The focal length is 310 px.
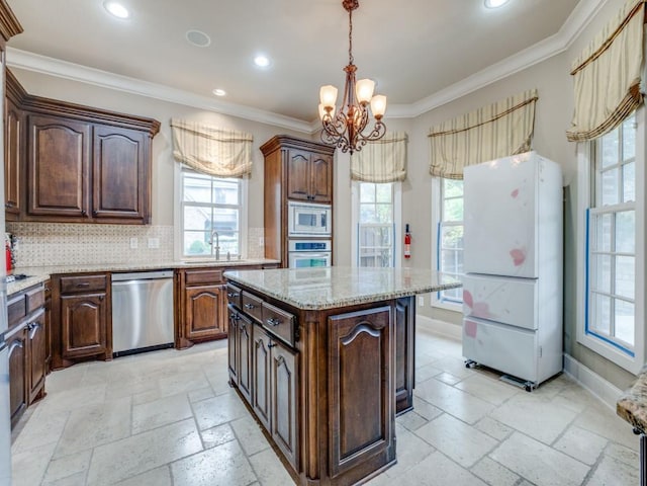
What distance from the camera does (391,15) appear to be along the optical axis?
2535 mm

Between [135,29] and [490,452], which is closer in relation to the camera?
[490,452]

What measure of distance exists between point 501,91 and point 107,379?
475cm

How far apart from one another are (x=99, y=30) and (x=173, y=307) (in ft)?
8.73

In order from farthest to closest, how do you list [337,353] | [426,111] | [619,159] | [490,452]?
[426,111] > [619,159] > [490,452] > [337,353]

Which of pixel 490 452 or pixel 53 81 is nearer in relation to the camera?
pixel 490 452

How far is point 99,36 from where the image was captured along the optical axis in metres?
2.81

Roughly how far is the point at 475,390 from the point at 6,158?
14.0 feet

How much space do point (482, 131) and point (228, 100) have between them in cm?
315

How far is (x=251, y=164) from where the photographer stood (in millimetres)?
4316

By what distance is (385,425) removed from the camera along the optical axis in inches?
65.3

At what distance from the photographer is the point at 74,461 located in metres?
1.71

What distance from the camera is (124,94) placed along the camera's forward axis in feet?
11.8

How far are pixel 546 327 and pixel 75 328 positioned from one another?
420 cm

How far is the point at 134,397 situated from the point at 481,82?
14.8ft

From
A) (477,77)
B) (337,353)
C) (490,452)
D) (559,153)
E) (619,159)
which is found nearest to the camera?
(337,353)

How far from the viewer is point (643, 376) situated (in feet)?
2.65

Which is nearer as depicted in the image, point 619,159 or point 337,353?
point 337,353

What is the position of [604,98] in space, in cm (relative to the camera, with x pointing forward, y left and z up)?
(219, -198, 102)

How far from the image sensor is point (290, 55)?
311 centimetres

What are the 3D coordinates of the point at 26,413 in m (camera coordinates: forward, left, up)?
(2.14, 2.05, -1.18)

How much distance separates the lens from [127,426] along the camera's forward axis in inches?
79.7

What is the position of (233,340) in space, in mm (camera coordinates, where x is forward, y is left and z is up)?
(2381, 693, -748)
